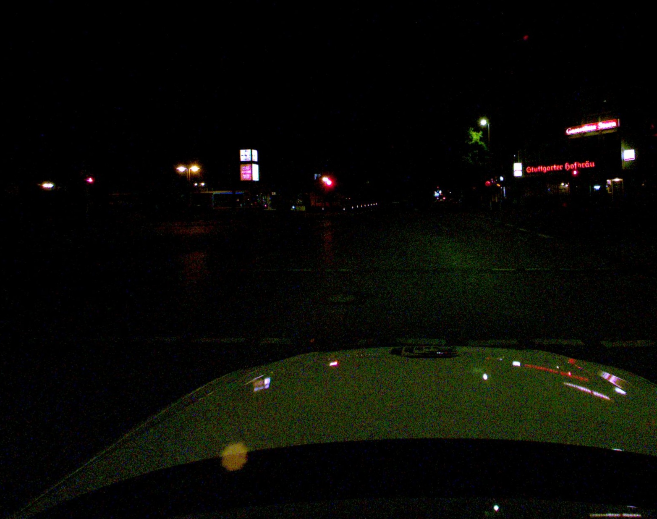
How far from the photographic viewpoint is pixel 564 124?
31974 millimetres

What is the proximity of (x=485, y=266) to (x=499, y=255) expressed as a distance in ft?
5.10

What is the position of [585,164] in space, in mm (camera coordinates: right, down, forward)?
(21685, -7598, 30439)

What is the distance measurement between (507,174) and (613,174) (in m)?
16.5

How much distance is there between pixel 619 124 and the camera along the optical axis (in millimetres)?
27232

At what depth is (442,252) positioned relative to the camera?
409 inches

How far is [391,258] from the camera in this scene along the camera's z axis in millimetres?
9888

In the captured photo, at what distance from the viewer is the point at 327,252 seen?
11.7 meters

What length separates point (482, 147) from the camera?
35.9m

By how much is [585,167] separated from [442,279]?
31618mm

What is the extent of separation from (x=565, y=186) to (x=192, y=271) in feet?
120

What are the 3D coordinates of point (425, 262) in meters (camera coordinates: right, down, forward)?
(2.14, 0.10, 8.93)

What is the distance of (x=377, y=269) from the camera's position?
848cm

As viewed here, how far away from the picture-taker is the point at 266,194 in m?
57.6

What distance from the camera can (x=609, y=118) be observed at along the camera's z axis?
92.4 feet

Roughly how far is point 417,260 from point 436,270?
54.9 inches

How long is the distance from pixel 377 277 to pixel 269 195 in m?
49.2

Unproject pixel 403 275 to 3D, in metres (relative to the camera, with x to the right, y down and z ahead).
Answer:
(1.38, 0.32, 7.58)
